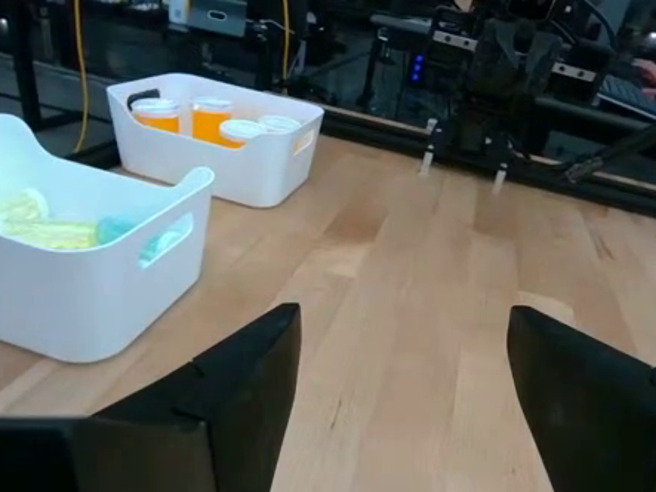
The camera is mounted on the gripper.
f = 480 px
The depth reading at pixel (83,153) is 50.4cm.
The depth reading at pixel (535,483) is 25.0cm.
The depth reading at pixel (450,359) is 33.1cm.
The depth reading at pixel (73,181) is 39.4cm.
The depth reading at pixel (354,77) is 305.0cm.
